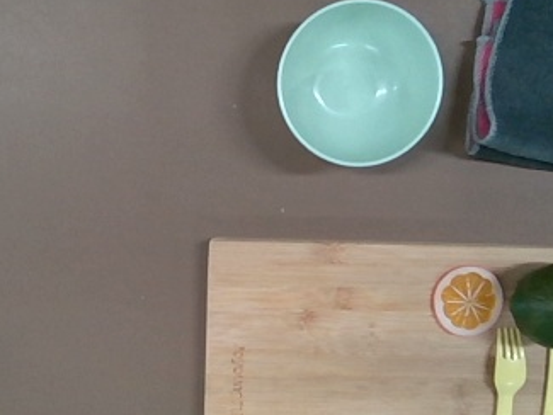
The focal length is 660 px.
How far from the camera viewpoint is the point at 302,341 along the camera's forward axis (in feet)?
1.783

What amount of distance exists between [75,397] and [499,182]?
1.299ft

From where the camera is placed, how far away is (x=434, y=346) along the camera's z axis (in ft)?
1.815

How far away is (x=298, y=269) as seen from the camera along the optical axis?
536 millimetres

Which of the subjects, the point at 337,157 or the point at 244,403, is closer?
the point at 337,157

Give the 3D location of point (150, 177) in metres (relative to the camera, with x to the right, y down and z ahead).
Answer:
(-0.103, -0.024, 0.530)

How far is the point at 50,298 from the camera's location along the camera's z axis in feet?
1.754

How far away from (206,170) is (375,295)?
0.170 metres

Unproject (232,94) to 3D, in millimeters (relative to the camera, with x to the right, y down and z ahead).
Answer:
(-36, -91, 528)

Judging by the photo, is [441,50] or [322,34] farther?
[441,50]

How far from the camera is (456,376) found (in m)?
0.559

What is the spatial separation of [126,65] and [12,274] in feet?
0.645

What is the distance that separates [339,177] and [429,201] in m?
0.077

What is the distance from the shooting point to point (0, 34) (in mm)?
506

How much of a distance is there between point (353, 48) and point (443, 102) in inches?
3.55

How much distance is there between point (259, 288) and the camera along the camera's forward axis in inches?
21.07

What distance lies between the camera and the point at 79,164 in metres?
0.524

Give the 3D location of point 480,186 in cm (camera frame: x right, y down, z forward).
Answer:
(16.6, -1.8, 55.4)

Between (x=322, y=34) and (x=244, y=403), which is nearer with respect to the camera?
(x=322, y=34)

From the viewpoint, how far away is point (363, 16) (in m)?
0.488

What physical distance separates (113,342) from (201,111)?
0.677 feet
